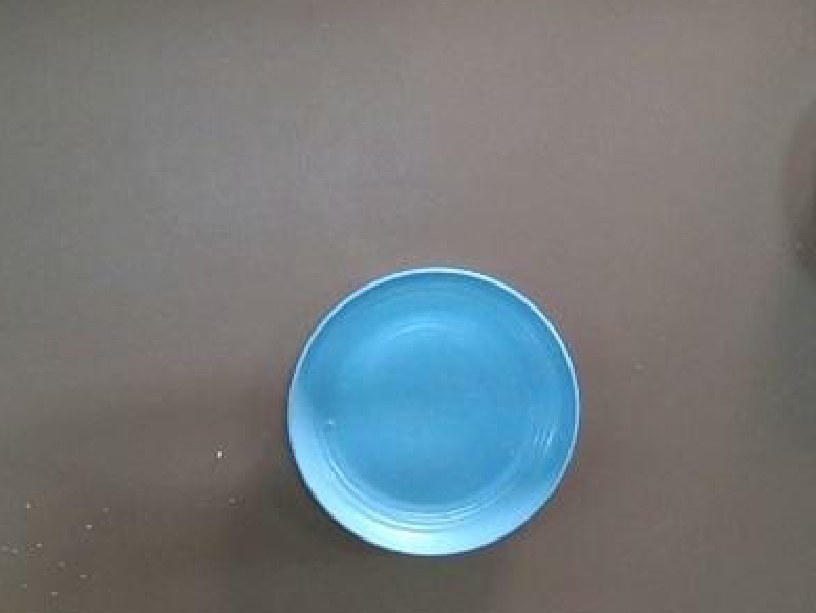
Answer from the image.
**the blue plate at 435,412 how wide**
Looks like 19.6 centimeters.

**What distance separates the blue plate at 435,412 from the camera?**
Roughly 56.7 centimeters.

